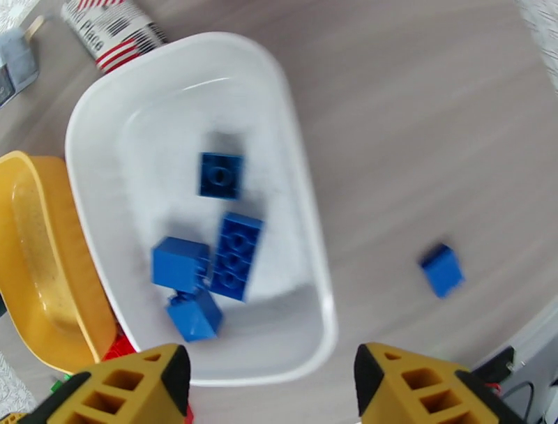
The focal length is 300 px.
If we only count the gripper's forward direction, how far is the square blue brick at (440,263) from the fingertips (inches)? Roughly 4.7 inches ahead of the tips.
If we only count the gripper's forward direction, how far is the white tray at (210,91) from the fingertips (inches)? Roughly 6.7 inches ahead of the tips.
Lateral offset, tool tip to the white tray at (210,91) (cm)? I'd say 5.3 centimetres to the left.
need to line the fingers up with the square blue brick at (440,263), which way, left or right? I'd say right.
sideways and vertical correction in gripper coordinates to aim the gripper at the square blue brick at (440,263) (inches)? Move the gripper 5.4 inches to the right and 2.0 inches down.
